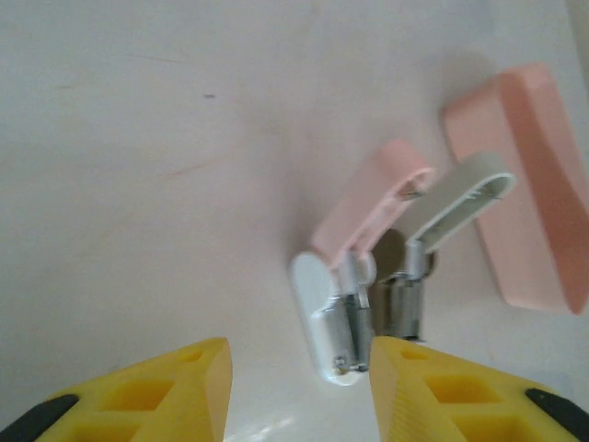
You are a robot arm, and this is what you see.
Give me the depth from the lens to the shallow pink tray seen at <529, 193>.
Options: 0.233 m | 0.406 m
0.233 m
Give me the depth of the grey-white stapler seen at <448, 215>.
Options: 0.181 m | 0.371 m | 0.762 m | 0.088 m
0.181 m
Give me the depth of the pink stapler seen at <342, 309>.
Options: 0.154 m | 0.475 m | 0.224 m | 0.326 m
0.154 m
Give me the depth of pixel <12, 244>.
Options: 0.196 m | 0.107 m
0.107 m
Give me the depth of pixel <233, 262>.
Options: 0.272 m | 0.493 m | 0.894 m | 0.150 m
0.150 m
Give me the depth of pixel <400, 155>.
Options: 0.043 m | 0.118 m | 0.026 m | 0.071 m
0.118 m
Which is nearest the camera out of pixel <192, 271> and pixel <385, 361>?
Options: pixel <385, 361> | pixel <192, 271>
pixel <385, 361>
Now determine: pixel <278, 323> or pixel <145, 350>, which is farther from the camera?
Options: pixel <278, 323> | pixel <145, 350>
pixel <278, 323>
